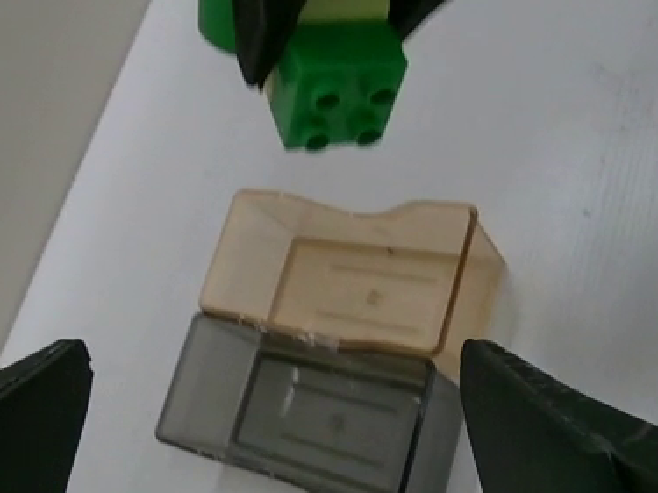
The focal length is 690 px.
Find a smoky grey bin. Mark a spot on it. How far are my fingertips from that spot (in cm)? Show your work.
Where the fingertips would meet: at (269, 355), depth ≈ 14.9 cm
Smoky grey bin: at (351, 427), depth ≈ 40.6 cm
Forward = object depth − fingertip depth = 40.6 − 14.9 = 25.7 cm
Right of the fingertips ≈ 3.9 cm
Down from the fingertips ≈ 7.1 cm
Straight-line distance = √(forward² + right² + down²) = √(25.7² + 3.9² + 7.1²) = 26.9 cm
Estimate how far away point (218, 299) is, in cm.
40.9
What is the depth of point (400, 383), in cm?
39.9
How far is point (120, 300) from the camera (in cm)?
55.1
